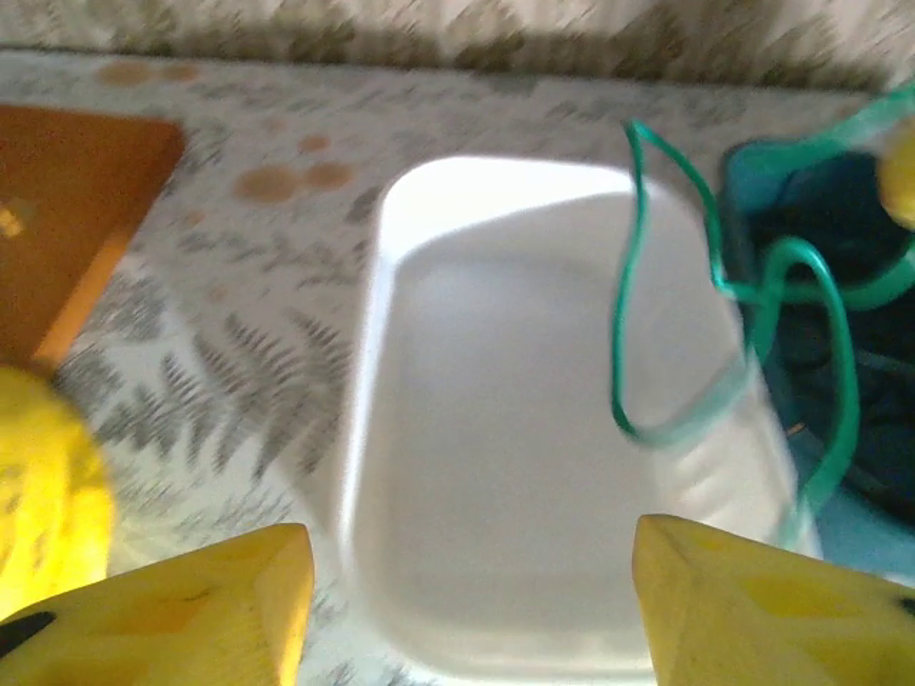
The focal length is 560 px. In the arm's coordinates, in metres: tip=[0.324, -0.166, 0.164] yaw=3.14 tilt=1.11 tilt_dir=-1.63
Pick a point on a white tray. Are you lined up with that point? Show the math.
White tray: pixel (493, 493)
Spot straight below the gripper: (433, 669)
Offset right in the image ≈ 0.026 m
Offset up in the image ≈ 0.071 m
Image right, in the arm's axes = (cos(yaw), sin(yaw)) = (cos(3.14), sin(3.14)) = (-1.000, 0.002)
Image up, in the arm's axes = (-sin(yaw), cos(yaw)) = (-0.002, -1.000)
Move = offset right * image right + offset up * image up = 0.026 * (-1.000, 0.002) + 0.071 * (-0.002, -1.000) = (-0.026, -0.071) m
Target = tip + move = (0.324, -0.166) + (-0.026, -0.071) = (0.298, -0.237) m
Distance to move = sqrt((-0.026)^2 + (-0.071)^2) = 0.076 m
Lined up (within 0.02 m)? 0.076 >= 0.02, so no
